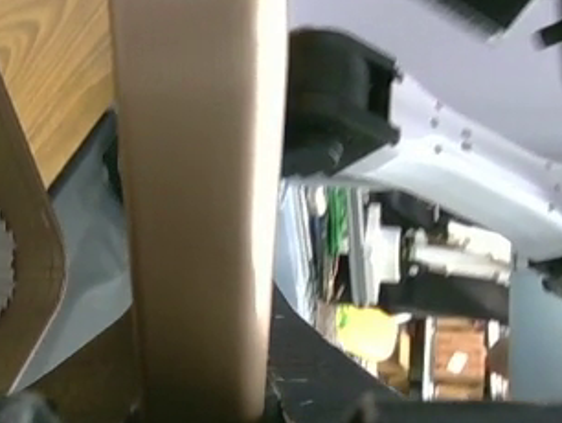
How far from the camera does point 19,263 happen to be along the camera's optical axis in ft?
0.885

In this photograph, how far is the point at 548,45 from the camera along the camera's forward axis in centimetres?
34.8

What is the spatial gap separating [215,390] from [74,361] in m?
0.027

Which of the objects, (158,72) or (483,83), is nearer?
(158,72)

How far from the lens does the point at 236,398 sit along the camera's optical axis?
0.072 meters

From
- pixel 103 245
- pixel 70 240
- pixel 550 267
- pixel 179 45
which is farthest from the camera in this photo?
pixel 550 267

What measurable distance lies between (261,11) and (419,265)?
159.8 cm

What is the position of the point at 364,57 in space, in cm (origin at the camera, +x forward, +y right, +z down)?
(46.6, 5.3, -9.9)

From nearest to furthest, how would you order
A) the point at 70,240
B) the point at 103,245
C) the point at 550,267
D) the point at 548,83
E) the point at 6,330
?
the point at 6,330 < the point at 70,240 < the point at 103,245 < the point at 550,267 < the point at 548,83

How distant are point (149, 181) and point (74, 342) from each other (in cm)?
34.0

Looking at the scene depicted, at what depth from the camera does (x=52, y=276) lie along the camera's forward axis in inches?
10.53

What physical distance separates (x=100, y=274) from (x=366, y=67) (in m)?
0.213

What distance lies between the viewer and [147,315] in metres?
0.066

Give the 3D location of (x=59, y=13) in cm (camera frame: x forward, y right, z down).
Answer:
(36.7, -11.7, -10.4)

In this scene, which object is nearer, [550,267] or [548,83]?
[550,267]

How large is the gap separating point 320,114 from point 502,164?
0.148 m

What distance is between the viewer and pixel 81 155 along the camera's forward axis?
1.270ft

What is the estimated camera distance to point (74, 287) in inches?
14.82

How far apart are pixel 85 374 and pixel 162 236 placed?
3.1 cm

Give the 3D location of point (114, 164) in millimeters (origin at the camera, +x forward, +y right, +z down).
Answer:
(422, -100, -28)

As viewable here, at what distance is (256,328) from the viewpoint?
0.226 feet

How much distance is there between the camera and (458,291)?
160.9 centimetres

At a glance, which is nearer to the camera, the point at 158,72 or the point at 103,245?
the point at 158,72
